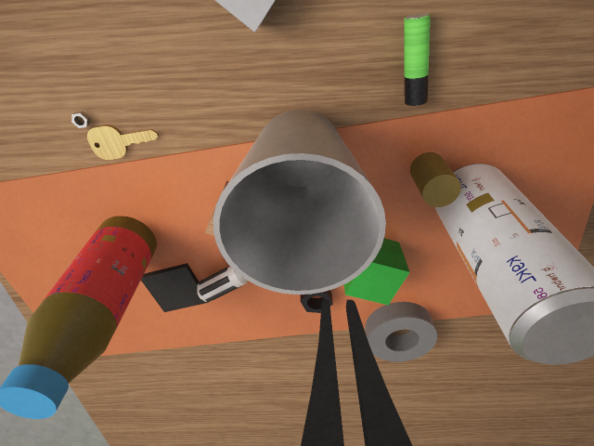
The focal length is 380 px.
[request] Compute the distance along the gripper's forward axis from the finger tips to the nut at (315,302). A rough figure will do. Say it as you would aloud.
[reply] fifteen centimetres
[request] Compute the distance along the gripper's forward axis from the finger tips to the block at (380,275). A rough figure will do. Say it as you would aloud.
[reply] eleven centimetres
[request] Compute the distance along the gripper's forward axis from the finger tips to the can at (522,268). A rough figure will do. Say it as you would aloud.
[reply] four centimetres
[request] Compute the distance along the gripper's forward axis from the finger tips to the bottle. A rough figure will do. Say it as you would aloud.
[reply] five centimetres
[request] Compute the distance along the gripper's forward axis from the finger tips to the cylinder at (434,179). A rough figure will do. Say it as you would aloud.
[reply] twelve centimetres
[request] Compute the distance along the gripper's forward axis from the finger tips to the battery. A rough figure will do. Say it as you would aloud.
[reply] fourteen centimetres
